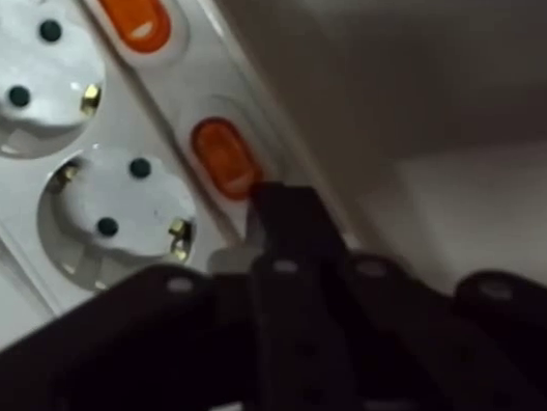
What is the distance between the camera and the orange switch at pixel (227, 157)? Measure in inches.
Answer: 7.0 in.
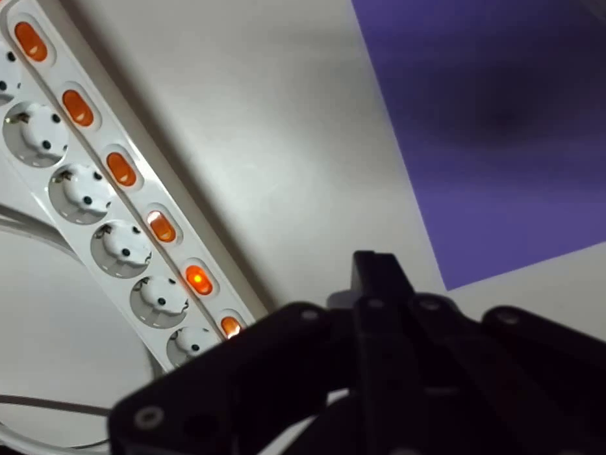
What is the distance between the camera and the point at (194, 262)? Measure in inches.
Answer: 11.9 in.
